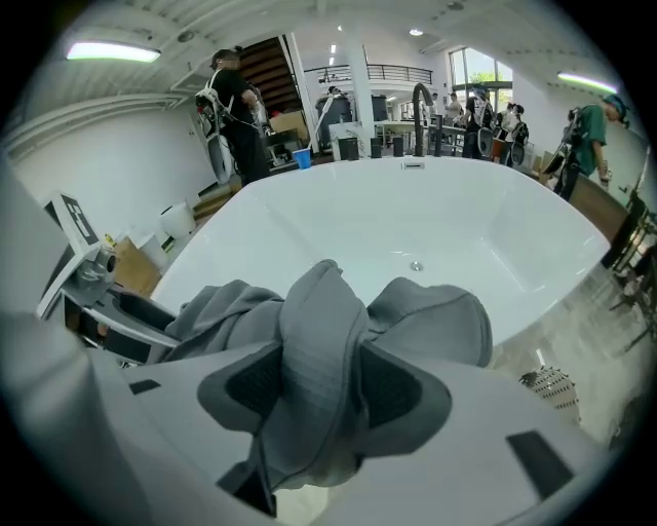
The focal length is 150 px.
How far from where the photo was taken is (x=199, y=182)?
2.791m

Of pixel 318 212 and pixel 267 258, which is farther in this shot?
pixel 318 212

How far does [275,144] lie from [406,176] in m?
2.104

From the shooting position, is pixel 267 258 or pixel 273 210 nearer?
pixel 267 258

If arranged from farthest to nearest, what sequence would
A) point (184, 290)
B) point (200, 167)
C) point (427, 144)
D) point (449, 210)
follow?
point (200, 167)
point (427, 144)
point (449, 210)
point (184, 290)

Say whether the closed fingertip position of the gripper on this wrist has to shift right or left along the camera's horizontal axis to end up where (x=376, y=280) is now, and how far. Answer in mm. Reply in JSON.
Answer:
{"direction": "right", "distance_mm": 245}

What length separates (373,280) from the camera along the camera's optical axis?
2.260 feet

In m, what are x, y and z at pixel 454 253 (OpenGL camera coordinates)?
(0.699, 0.073, -0.688)

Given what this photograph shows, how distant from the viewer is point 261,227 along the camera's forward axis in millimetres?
570

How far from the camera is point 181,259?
285 mm

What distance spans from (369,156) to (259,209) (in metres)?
2.344

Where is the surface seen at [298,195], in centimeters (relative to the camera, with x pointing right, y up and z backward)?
(-11.0, 30.2, -62.0)

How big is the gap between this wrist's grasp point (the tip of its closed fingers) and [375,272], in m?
0.658

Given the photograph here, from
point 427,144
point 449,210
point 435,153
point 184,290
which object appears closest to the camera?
point 184,290

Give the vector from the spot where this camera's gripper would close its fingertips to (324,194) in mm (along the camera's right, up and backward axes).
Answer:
(10, 357, -511)

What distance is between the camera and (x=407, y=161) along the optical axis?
0.526 m

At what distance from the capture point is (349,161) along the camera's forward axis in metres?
0.553

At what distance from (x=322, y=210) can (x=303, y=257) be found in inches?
9.43

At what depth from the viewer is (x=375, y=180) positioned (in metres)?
0.577

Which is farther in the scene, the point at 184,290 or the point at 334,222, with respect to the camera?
the point at 334,222

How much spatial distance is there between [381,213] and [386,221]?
48 mm

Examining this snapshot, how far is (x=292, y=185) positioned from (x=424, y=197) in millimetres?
593

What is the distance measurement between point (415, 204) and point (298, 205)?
53.1cm

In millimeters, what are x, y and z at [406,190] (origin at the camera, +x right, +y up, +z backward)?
(358, 334, -592)

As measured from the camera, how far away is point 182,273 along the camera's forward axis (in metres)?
0.276

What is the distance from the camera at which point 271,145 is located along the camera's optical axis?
1797mm
